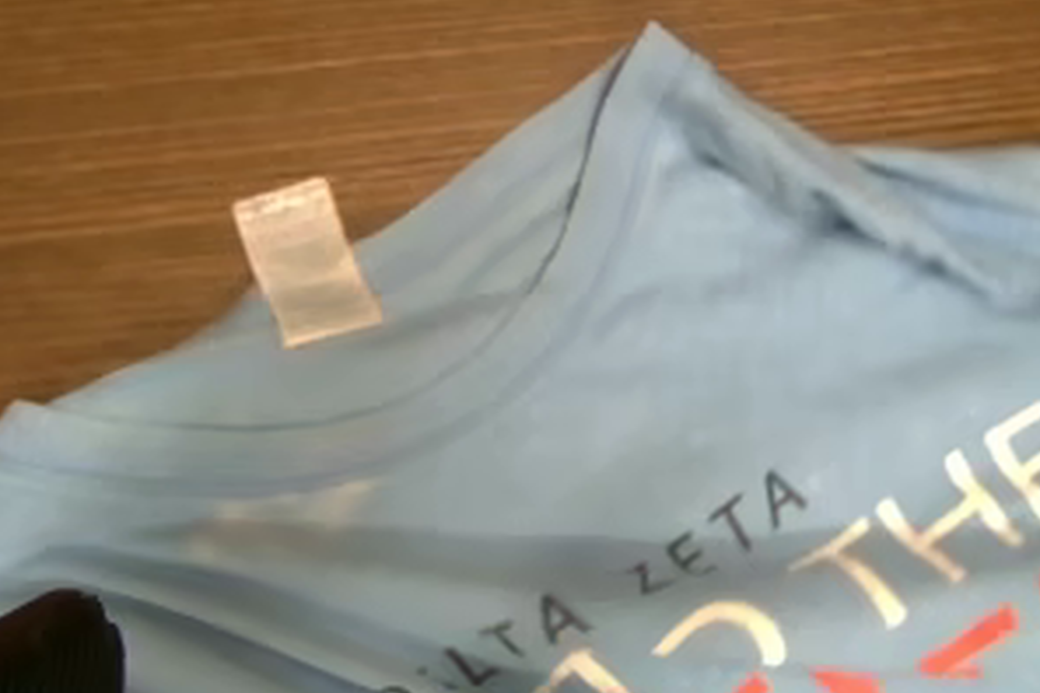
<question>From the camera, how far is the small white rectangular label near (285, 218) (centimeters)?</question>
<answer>32.0 centimeters</answer>
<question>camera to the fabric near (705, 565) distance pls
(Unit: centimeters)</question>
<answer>31.9 centimeters</answer>
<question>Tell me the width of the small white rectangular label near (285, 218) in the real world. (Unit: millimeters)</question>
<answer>27 millimeters</answer>
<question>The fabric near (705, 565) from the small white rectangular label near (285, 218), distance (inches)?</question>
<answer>6.0 inches</answer>
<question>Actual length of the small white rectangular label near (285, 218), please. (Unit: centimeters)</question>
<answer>4.4 centimeters</answer>
